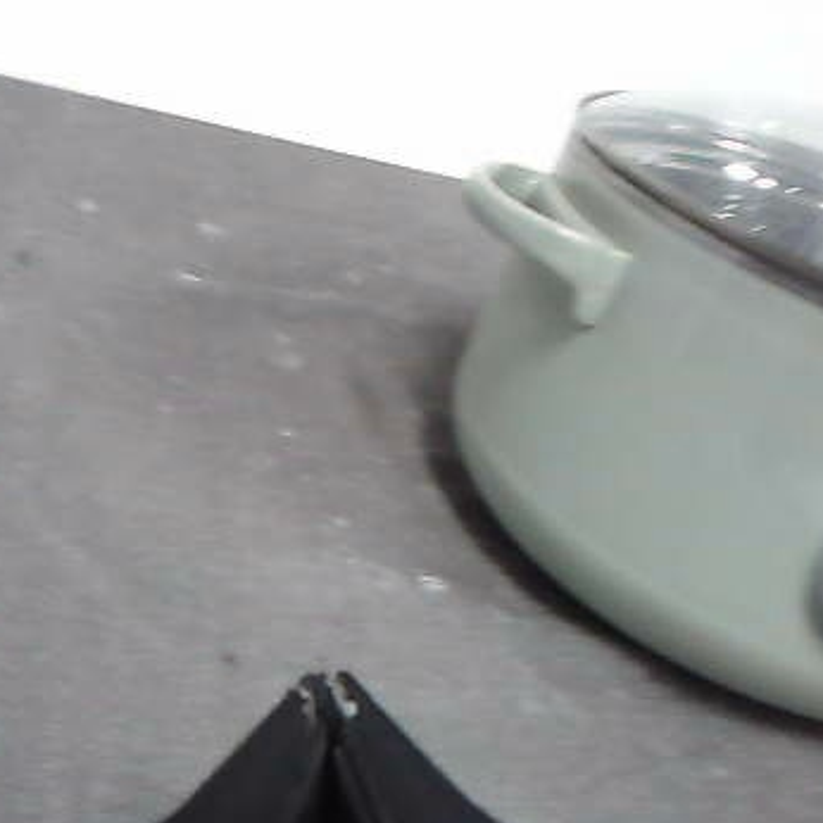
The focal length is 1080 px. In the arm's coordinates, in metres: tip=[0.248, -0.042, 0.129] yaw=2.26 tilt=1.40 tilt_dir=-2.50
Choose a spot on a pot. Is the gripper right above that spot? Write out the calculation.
Pot: at (738, 467)
Spot straight below the gripper: below the image
Offset right in the image ≈ 0.133 m
Offset up in the image ≈ 0.174 m
Image right, in the arm's axes = (cos(yaw), sin(yaw)) = (cos(2.26), sin(2.26)) = (-0.636, 0.772)
Image up, in the arm's axes = (-sin(yaw), cos(yaw)) = (-0.772, -0.636)
Move = offset right × image right + offset up × image up = 0.133 × (-0.636, 0.772) + 0.174 × (-0.772, -0.636) = (-0.219, -0.008) m
Goal = tip + move = (0.248, -0.042) + (-0.219, -0.008) = (0.029, -0.050) m
Distance to move = √((-0.219)² + (-0.008)²) = 0.219 m
Lined up (within 0.02 m)? 0.219 ≥ 0.02, so no
